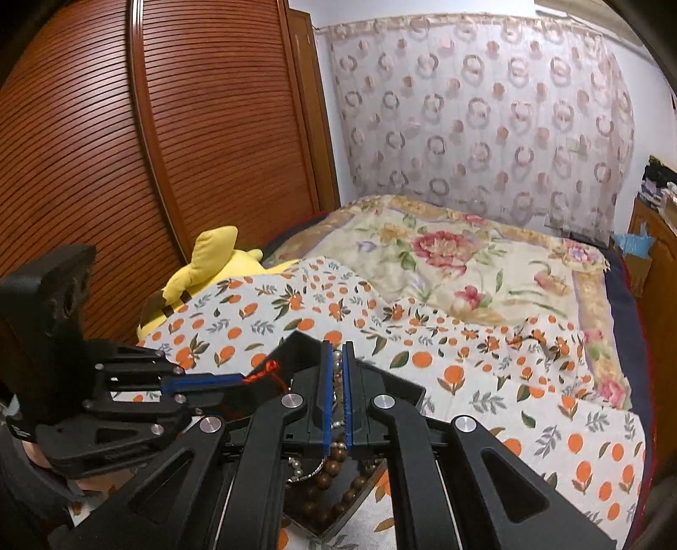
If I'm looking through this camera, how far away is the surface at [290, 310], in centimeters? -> 34.5 cm.
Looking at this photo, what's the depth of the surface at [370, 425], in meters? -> 0.072 m.
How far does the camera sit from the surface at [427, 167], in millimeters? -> 1717 mm.
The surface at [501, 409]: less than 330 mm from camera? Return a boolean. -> True
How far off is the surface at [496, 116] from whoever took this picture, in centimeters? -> 120.6 cm.
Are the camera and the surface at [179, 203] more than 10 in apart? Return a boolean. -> True
